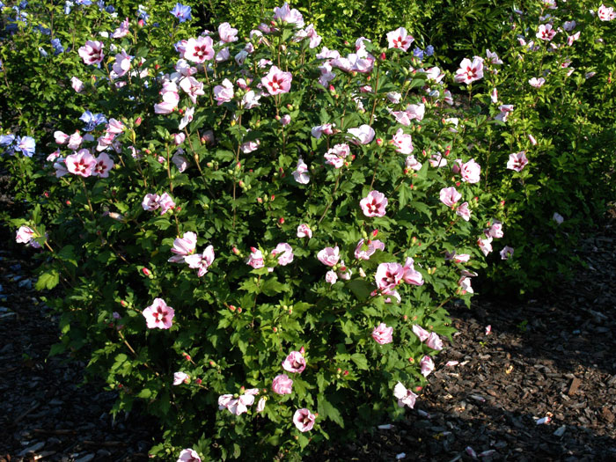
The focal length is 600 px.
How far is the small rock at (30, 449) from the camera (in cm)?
308.8
